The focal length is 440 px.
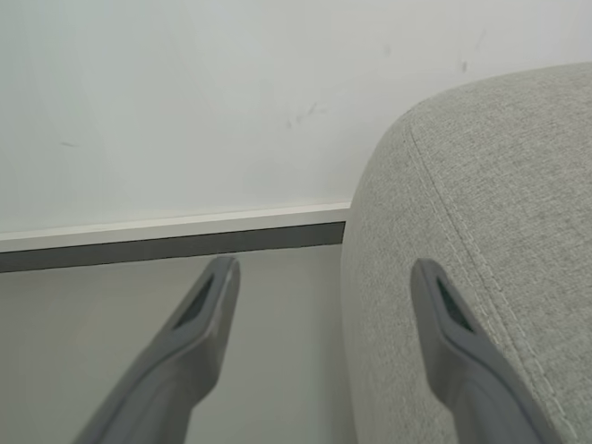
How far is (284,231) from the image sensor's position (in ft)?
2.113

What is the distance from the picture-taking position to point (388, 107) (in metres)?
0.536

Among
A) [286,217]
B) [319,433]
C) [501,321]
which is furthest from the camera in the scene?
[286,217]

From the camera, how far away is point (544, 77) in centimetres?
24.7

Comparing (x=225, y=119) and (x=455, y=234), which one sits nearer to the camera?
(x=455, y=234)

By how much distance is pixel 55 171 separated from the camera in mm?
577

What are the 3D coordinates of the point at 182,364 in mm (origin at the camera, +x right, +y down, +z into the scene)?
(-21, 26, 80)

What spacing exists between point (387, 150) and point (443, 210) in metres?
0.087

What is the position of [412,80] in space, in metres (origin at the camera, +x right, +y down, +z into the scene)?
(0.137, -0.168, 0.515)

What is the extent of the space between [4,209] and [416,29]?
1.885ft

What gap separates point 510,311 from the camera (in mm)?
144

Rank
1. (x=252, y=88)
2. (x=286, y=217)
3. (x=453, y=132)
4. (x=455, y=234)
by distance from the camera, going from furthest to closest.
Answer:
(x=286, y=217)
(x=252, y=88)
(x=453, y=132)
(x=455, y=234)

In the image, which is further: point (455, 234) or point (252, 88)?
point (252, 88)

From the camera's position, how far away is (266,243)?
65.2 cm

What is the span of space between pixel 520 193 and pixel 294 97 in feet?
1.271

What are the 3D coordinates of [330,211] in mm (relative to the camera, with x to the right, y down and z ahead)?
(48, -14, 617)

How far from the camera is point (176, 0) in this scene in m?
0.459

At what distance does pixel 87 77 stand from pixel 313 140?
0.265 m

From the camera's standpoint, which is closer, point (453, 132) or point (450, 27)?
point (453, 132)

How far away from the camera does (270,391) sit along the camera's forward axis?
1.571ft

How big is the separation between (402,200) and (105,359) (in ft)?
1.470

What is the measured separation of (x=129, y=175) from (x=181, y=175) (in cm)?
6.5

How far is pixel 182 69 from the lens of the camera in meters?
0.502
